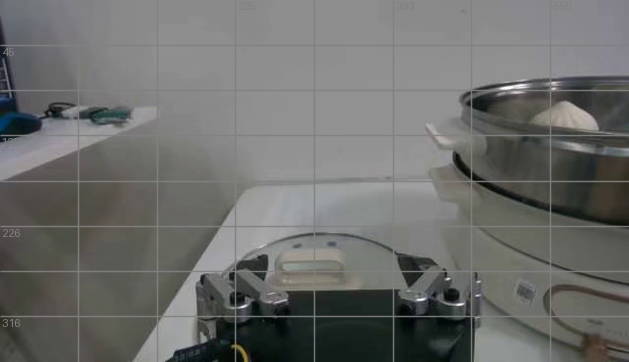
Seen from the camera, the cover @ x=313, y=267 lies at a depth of 393 millimetres.
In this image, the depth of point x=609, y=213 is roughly 246 millimetres.
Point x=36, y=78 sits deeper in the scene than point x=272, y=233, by 143 millimetres.
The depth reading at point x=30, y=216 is 845 millimetres.
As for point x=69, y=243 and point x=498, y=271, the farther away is point x=69, y=243.
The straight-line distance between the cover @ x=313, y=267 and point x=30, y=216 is 878 millimetres.
